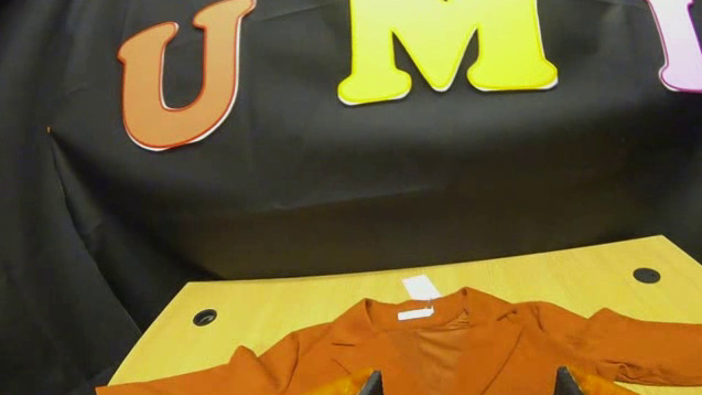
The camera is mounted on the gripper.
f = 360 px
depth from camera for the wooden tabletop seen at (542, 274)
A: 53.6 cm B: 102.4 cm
A
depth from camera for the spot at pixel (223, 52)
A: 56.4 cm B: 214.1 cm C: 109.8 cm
A
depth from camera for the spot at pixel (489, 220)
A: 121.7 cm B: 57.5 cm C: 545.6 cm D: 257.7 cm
B
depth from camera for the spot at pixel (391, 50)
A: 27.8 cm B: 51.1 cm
B
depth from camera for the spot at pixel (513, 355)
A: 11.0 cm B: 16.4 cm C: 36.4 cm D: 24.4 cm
C
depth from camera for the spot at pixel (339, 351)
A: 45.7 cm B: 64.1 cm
A
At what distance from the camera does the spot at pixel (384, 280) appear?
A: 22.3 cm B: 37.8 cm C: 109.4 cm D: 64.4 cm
D
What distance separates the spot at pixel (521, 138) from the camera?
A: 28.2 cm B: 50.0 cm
B
